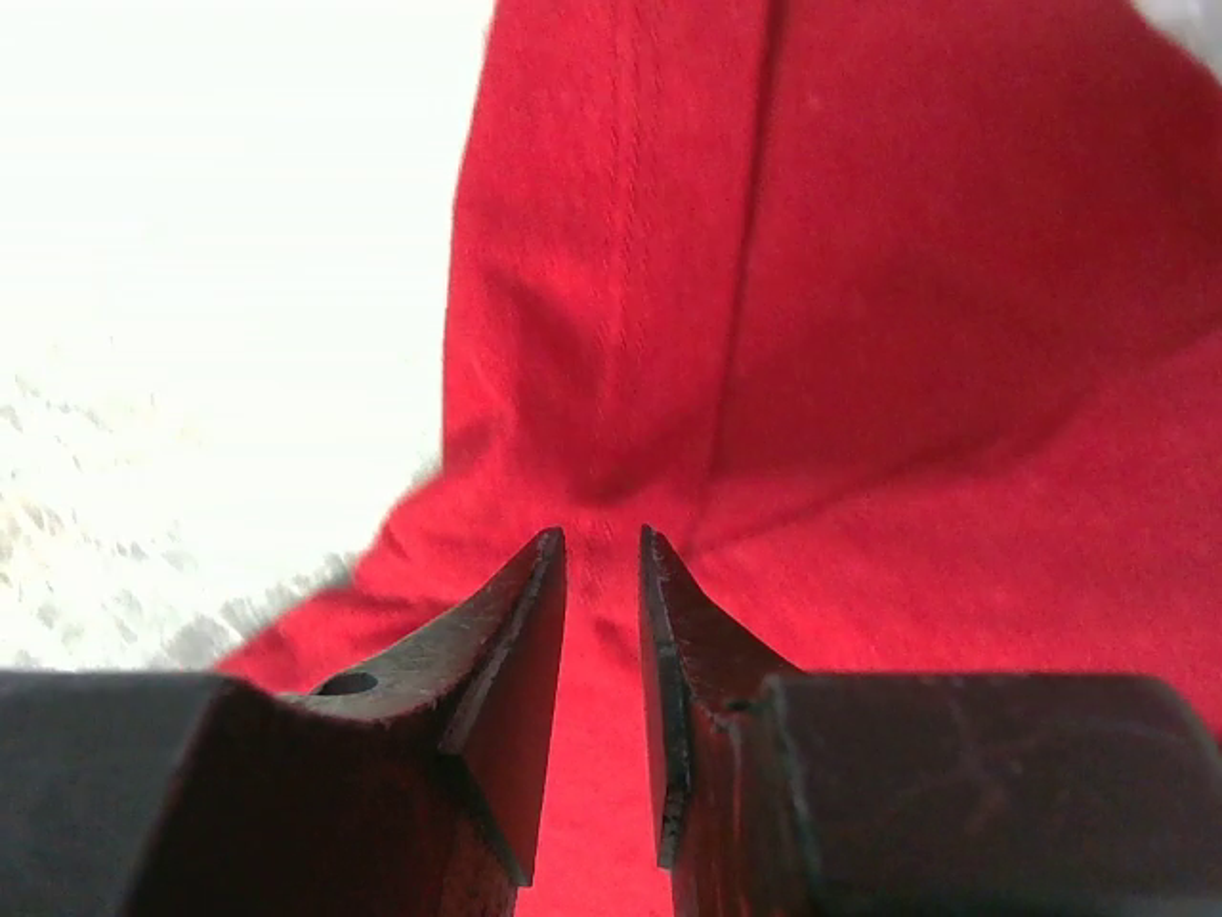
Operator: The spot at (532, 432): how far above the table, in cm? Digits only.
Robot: 1.5
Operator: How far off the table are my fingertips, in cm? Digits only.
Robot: 2.7
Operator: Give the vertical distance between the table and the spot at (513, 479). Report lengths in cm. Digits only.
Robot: 1.7
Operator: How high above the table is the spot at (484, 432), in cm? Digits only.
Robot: 1.6
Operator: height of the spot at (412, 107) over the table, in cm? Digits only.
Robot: 0.0
